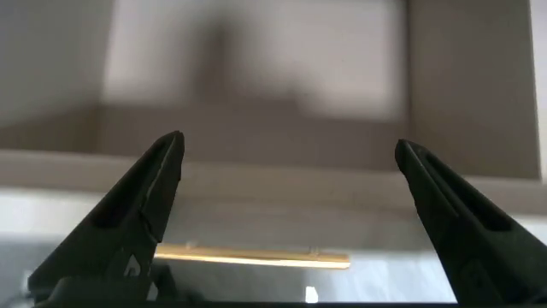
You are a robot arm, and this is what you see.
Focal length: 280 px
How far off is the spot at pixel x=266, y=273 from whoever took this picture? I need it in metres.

Roughly 0.637 m

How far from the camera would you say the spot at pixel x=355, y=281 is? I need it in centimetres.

Roughly 63.9 cm

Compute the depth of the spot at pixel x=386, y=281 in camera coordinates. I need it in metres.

Roughly 0.640 m

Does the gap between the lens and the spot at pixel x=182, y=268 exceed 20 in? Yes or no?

Yes

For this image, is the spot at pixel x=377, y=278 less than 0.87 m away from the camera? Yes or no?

Yes

